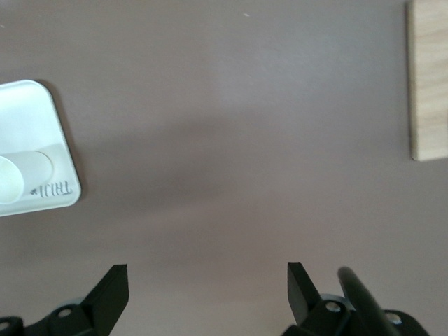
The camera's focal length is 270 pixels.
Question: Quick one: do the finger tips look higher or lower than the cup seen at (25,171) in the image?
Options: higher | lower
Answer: lower

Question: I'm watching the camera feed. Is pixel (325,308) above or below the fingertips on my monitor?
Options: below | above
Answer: below

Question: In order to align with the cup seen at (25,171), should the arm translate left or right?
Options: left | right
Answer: left

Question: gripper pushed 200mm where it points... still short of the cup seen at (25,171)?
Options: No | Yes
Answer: Yes

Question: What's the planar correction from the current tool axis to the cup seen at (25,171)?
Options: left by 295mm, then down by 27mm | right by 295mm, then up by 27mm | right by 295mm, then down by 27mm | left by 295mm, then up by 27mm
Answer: left by 295mm, then up by 27mm

